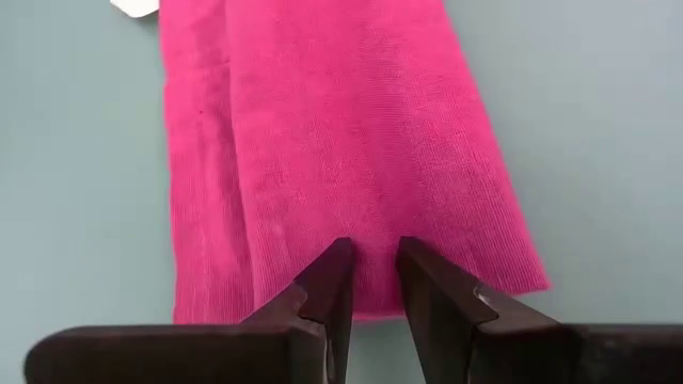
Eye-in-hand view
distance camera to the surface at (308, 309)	6.3 cm
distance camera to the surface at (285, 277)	11.4 cm
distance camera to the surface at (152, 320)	13.4 cm
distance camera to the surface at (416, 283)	8.5 cm
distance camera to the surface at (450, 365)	6.7 cm
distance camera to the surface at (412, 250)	9.5 cm
